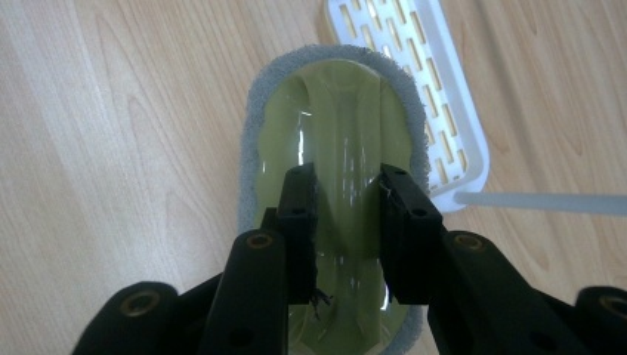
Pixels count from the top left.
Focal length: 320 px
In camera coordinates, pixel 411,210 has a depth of 77 millimetres.
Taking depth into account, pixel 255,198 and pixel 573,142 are 258 millimetres apart.
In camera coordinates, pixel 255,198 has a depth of 120 millimetres.
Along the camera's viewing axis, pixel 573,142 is 246 millimetres out.
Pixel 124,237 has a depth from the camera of 181 millimetres.
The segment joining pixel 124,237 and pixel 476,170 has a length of 216 millimetres.
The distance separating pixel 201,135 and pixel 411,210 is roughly 148 millimetres.
